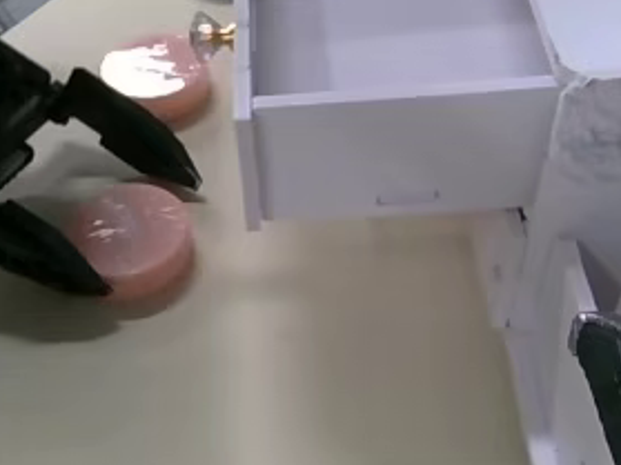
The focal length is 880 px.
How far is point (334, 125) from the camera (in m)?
0.243
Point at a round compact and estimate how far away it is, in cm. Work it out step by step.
Location: (130, 230)
Opposite edges: (91, 264), (185, 214)
Size in pixels = √((185 − 91)² + (264 − 214)²) = 106 px
Physical size ≈ 4.3 cm
Distance = focal length × physical size ÷ size in pixels = 880 × 4.3 ÷ 106 = 35.7 cm
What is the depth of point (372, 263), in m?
0.336
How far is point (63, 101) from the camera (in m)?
0.358
